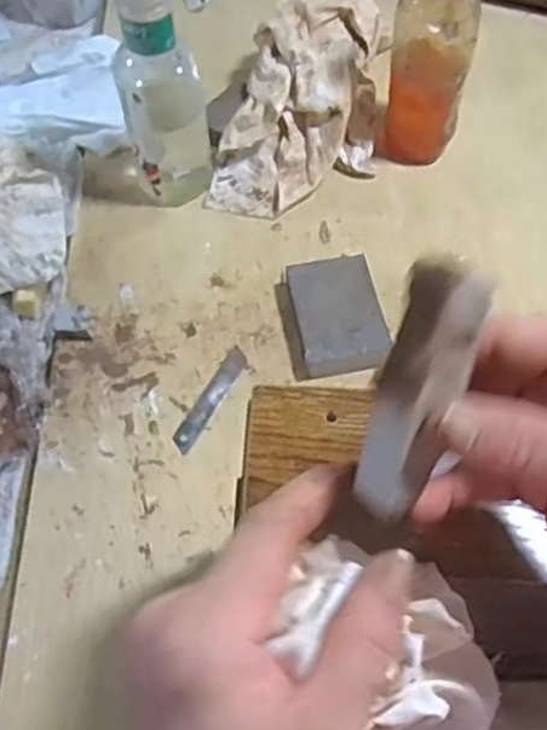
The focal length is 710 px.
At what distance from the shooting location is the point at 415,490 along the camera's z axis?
0.687 feet

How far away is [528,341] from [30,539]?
1.344 ft

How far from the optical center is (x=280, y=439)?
1.007ft

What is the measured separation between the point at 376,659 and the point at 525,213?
0.553 meters

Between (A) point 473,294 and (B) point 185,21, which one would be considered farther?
(B) point 185,21

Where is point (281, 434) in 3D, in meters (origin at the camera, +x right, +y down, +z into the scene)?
(0.004, 0.031, 0.308)

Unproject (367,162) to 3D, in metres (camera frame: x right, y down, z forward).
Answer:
(0.090, -0.191, 0.674)

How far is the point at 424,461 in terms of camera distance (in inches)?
8.14

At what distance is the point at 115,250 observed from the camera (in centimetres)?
64.2

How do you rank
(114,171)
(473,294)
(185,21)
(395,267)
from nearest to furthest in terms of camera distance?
(473,294), (395,267), (114,171), (185,21)

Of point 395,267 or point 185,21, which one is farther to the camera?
point 185,21

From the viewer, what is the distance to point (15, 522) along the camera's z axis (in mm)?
528

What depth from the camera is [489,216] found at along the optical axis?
657 millimetres

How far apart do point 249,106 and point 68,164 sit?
0.588ft

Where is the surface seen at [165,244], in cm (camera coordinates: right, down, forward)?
(-9.5, -10.6, 64.5)

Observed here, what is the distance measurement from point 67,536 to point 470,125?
522 millimetres

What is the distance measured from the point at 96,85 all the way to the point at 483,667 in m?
0.639

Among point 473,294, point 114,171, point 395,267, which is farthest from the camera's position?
point 114,171

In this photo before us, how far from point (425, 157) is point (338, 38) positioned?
135 mm

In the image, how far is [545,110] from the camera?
2.309 ft

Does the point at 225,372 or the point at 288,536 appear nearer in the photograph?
the point at 288,536

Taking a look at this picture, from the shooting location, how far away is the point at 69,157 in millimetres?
696

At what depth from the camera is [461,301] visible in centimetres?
19.6
